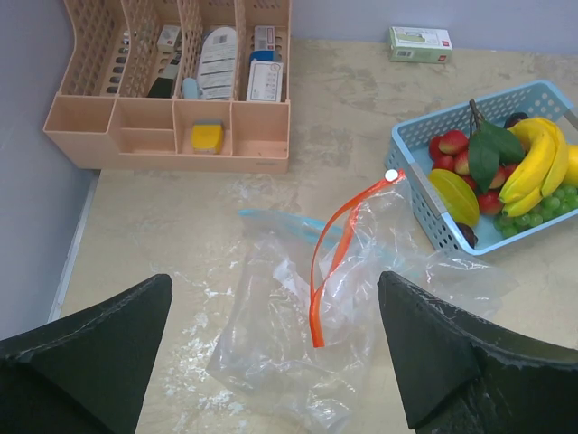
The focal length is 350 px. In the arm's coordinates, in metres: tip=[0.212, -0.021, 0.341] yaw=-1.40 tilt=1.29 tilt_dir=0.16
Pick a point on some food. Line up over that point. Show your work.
Food: pixel (458, 198)
Going straight down, the gripper lands at: (272, 349)
Error right in the picture ≈ 0.253 m
Error up in the picture ≈ 0.197 m
Picture right, in the arm's axes = (cos(yaw), sin(yaw)) = (cos(-1.40), sin(-1.40)) = (0.170, -0.985)
Picture up, in the arm's axes = (-sin(yaw), cos(yaw)) = (0.985, 0.170)
Move = error right * picture right + error up * picture up = 0.253 * (0.170, -0.985) + 0.197 * (0.985, 0.170) = (0.237, -0.216) m
Goal = tip + move = (0.212, -0.021) + (0.237, -0.216) = (0.449, -0.237) m
Length of the move = sqrt(0.237^2 + (-0.216)^2) = 0.321 m
Lined up to begin with (within 0.02 m)? 0.321 >= 0.02, so no
